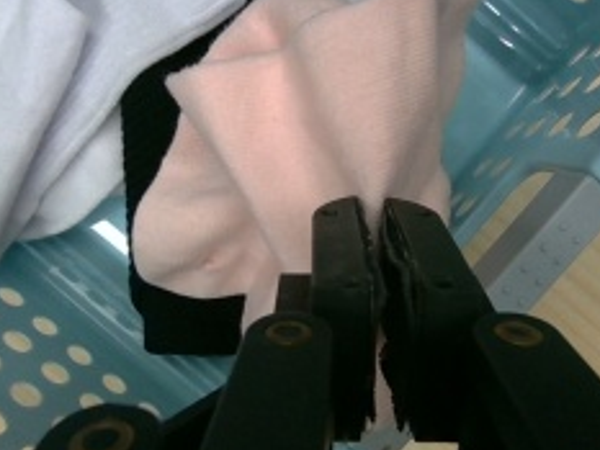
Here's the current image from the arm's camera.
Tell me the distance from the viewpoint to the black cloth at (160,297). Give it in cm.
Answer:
18.4 cm
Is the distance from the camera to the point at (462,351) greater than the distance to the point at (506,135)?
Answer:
no
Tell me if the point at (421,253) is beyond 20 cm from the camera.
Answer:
no
